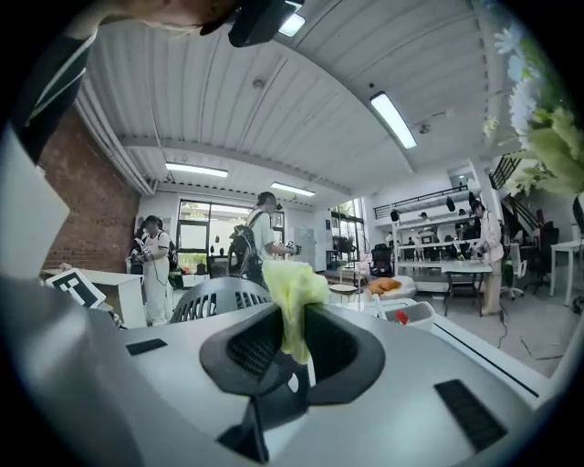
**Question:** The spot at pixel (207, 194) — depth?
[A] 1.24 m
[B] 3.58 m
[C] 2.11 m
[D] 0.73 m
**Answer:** [B]

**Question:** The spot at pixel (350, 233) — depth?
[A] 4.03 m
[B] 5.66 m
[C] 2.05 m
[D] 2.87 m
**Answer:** [B]

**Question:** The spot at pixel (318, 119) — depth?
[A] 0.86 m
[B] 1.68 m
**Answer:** [B]

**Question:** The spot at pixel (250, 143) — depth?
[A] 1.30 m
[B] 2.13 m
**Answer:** [B]

